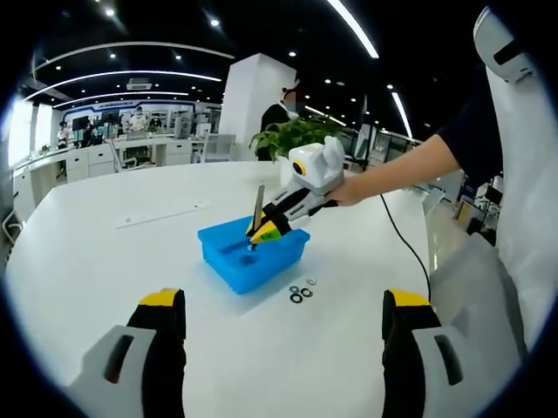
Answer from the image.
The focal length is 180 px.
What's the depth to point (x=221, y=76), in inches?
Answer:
150.7 in
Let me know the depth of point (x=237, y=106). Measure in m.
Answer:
3.025 m
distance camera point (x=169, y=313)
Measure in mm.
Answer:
66 mm
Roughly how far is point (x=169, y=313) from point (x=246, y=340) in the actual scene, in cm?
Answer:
15.1 cm
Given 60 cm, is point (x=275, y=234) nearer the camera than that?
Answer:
Yes
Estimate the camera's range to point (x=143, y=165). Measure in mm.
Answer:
2373 mm
